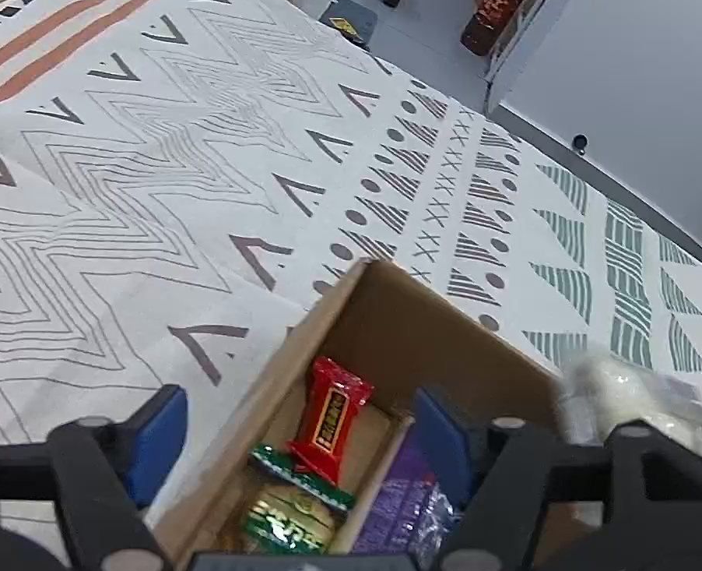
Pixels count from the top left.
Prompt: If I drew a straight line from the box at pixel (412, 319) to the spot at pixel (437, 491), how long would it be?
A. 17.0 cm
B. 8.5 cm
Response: B.

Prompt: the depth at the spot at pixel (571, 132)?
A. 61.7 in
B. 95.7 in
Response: A.

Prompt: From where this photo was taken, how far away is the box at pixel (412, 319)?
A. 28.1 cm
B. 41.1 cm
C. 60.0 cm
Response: A.

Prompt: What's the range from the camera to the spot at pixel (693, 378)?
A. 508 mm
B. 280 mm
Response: A.

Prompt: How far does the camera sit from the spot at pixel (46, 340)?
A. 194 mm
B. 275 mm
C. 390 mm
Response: B.

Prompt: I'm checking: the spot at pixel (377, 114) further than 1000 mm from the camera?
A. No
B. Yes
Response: A.

